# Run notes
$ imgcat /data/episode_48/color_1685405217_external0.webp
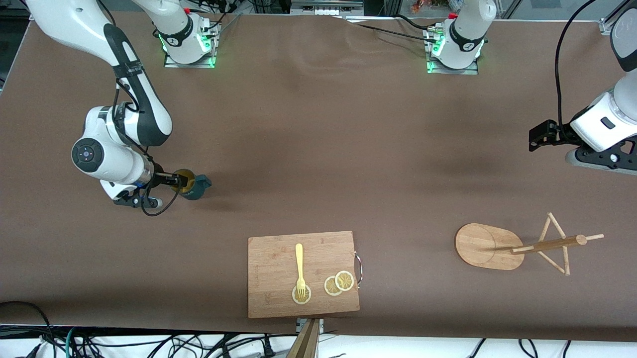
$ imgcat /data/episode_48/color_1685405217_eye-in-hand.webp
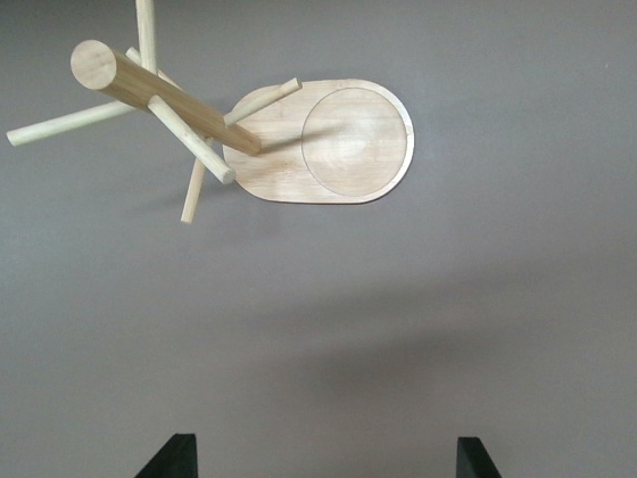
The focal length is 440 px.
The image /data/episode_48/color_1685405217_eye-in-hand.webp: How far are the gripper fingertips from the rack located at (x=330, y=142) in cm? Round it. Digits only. 40
